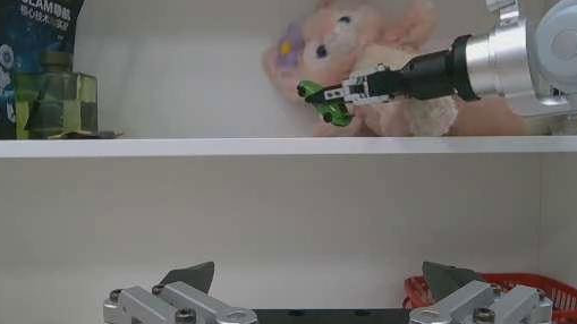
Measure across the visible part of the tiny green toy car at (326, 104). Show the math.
Physical size ≈ 7.8 cm
Opposite edges: (303, 81), (347, 125)
Size in pixels = √((347 - 303)² + (125 - 81)²) = 62 px
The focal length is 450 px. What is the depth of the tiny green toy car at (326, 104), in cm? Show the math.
Distance from the camera = focal length × physical size / size in pixels = 450 × 7.8 / 62 = 56.6 cm
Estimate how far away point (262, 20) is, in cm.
71.0
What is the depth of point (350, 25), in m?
0.65
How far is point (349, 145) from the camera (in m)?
0.49
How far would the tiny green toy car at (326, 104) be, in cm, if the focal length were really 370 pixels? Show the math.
Distance from the camera = focal length × physical size / size in pixels = 370 × 7.8 / 62 = 46.5 cm
